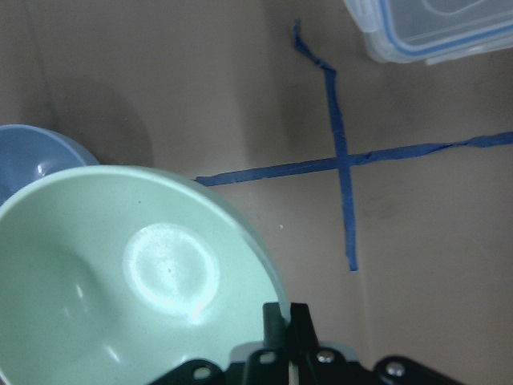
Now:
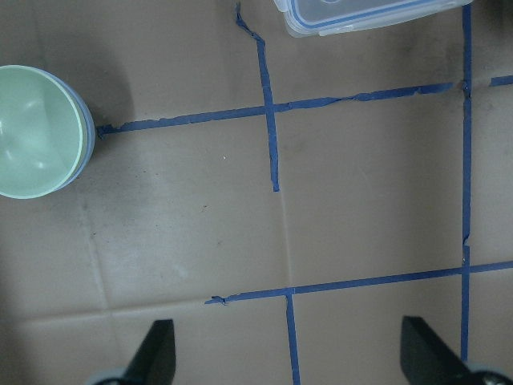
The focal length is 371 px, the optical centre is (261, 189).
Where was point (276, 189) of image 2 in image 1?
[354, 268]
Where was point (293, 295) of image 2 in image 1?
out of view
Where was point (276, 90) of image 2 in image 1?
[352, 135]
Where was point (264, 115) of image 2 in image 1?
[335, 170]
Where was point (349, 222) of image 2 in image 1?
[457, 313]
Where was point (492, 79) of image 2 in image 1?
out of view
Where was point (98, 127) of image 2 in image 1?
hidden
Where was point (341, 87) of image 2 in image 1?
[449, 128]
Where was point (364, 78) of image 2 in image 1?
[484, 114]
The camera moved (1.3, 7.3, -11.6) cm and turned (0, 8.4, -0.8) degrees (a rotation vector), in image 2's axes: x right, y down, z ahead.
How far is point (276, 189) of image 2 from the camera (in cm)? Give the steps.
Match in image 1: (354, 268)
Lens distortion: small
Corrected for the turn = (354, 268) rotated by (0, -8.4, 0.8) degrees = (297, 267)
Disparity in y = 267 - 189 = 78 px
Pixels from centre = 267 - 189 = 78 px
Depth = (focal length × move down - pixels from centre × move ahead) / disparity = (371 × 7.3 - 78 × (-11.6)) / 78 = (2708.3 - (-904.8)) / 78 = 3613.1 / 78 = 46.3 cm
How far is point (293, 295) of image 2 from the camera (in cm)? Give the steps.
Match in image 1: out of view, so can't triangulate
Depth by eye ≈ 49.5 cm
